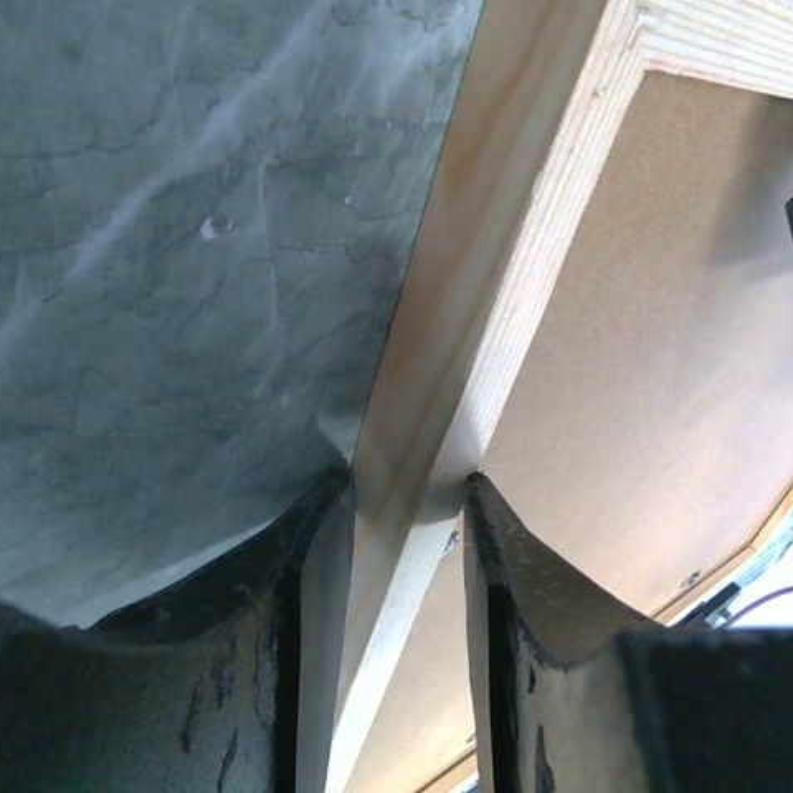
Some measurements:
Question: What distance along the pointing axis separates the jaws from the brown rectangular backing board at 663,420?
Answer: 6.3 cm

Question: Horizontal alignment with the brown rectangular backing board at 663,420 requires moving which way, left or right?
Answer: right

